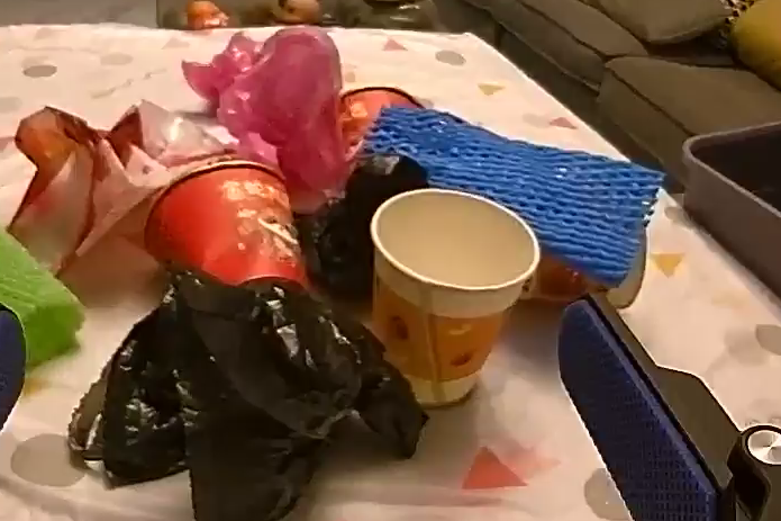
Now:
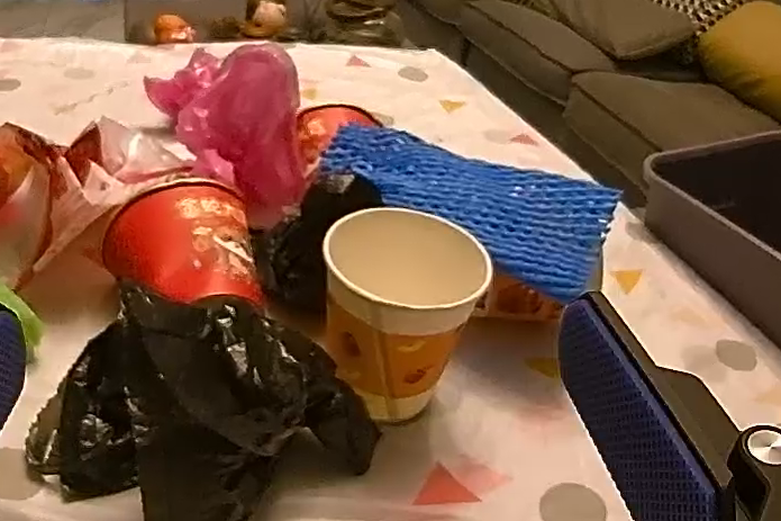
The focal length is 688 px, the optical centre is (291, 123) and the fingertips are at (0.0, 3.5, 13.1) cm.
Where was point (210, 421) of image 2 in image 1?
[262, 404]
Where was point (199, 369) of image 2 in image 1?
[248, 352]
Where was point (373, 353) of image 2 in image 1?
[422, 336]
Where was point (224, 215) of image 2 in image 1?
[268, 198]
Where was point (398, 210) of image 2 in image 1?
[444, 192]
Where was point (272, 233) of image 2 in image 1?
[316, 216]
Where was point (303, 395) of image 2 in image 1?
[357, 377]
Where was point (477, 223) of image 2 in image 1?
[523, 205]
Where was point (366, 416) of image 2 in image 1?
[413, 400]
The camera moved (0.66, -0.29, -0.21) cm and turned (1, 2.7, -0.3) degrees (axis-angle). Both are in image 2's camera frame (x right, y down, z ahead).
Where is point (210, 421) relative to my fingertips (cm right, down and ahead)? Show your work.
Same point in image 1: (262, 404)
Lens distortion: too large to triangulate
Depth by eye ≈ 19.8 cm
Right of the camera ≈ -2.5 cm
Down from the camera ≈ 9.2 cm
From the fingertips = (right, down, depth) - fingertips = (-2.5, 9.2, 19.8) - (0.0, 3.5, 13.1) = (-2.5, 5.7, 6.7) cm
Would the fingertips close on that exact spot? no
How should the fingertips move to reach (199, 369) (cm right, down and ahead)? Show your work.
Same point in image 1: (248, 352)
Lens distortion: too large to triangulate
Depth by eye ≈ 21.1 cm
Right of the camera ≈ -3.0 cm
Down from the camera ≈ 8.0 cm
From the fingertips = (right, down, depth) - fingertips = (-3.0, 8.0, 21.1) - (0.0, 3.5, 13.1) = (-3.0, 4.5, 8.0) cm
Would the fingertips close on that exact spot? no
